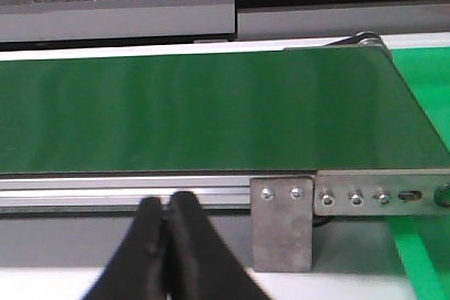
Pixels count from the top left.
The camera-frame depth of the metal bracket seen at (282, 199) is 29.9 cm.
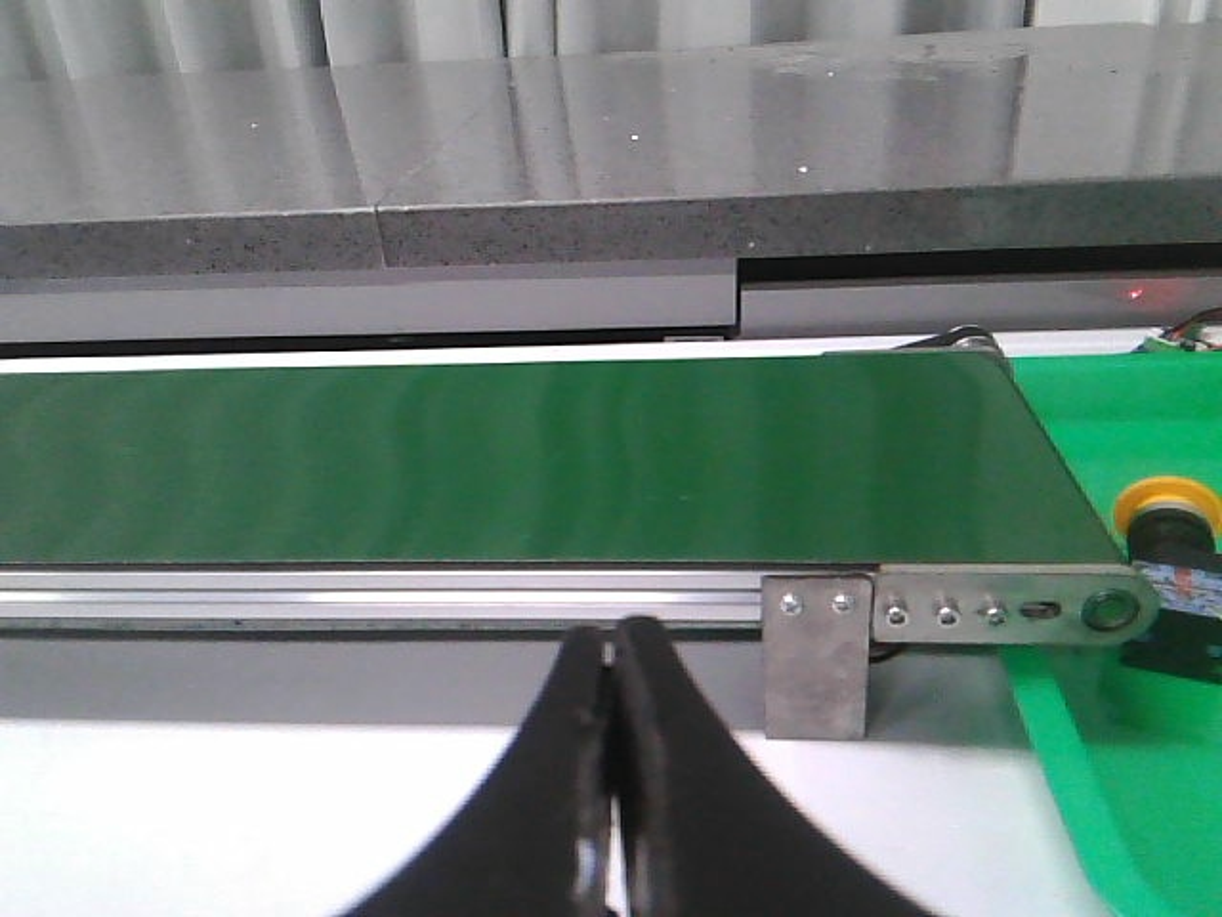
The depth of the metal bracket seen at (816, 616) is 30.0 cm.
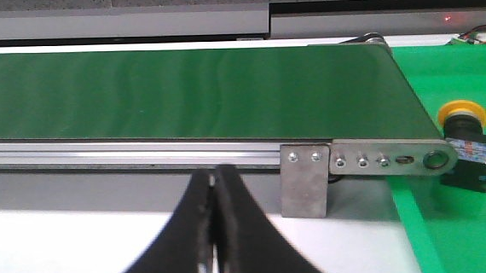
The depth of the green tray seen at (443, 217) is 31.3 cm.
